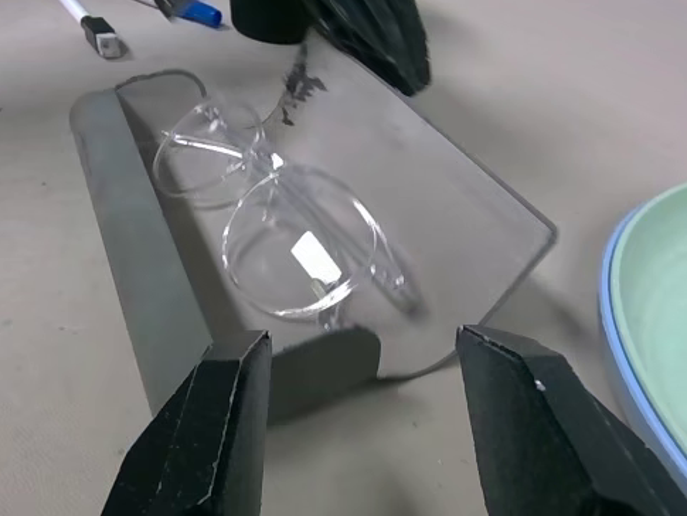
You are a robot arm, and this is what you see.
Input: Is the point at (23, 391) less than 30 centimetres away from where the picture was taken? Write 1 for yes and 0 for no.
Output: 1
Input: please estimate depth for the point at (435, 281)
(in cm)
Output: Relative to the camera, the point at (435, 281) sits at a depth of 18.8 centimetres.
Input: At what distance from the camera does the point at (173, 285) appear? (in cm)
Output: The estimated depth of the point at (173, 285) from the camera is 15.7 centimetres.
Input: how far away is the point at (288, 309) from the camera in this shot
(in cm)
Output: The camera is separated from the point at (288, 309) by 17.6 centimetres.
